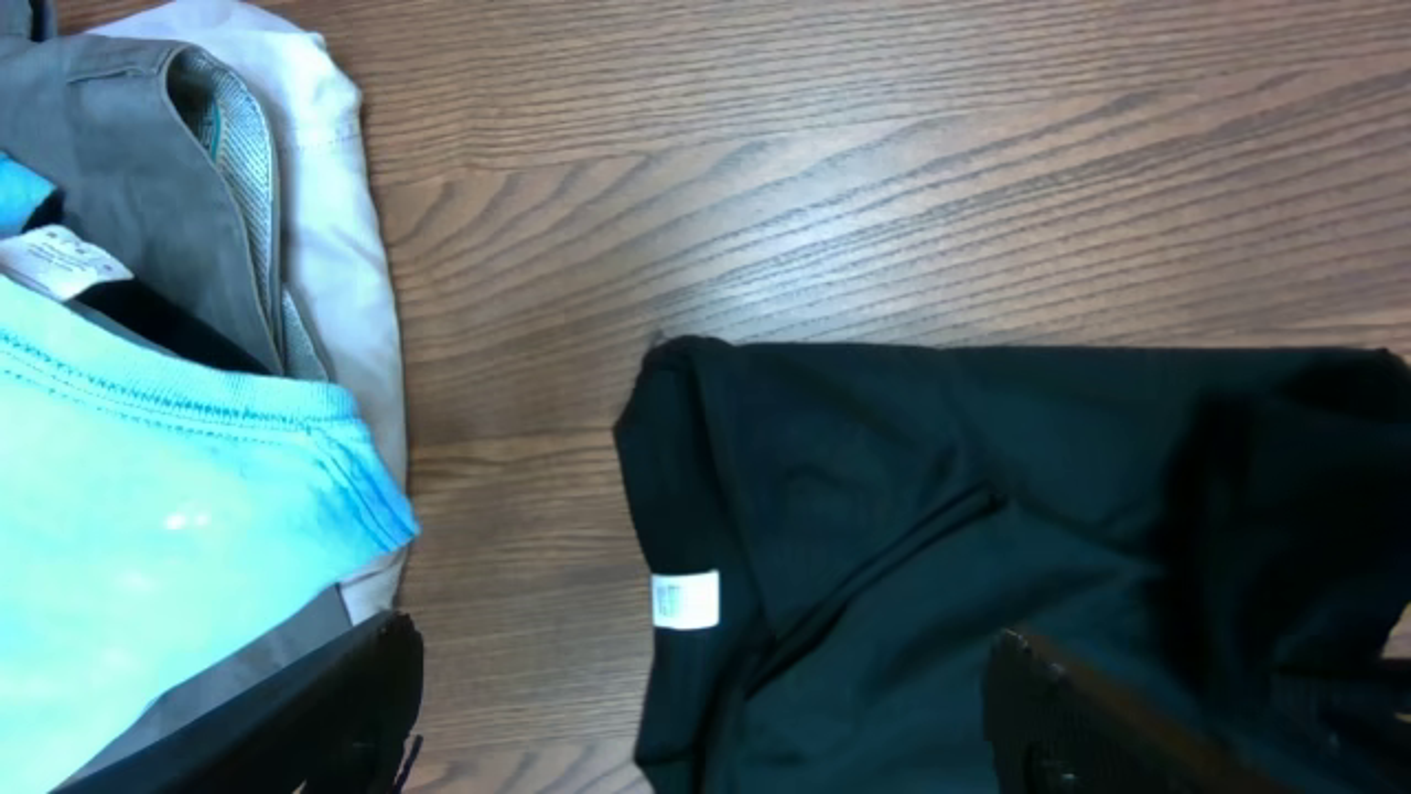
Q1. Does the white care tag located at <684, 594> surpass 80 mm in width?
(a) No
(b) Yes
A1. a

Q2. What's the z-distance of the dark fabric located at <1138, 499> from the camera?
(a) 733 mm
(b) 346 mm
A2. b

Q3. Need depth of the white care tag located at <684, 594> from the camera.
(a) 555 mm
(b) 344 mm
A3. b

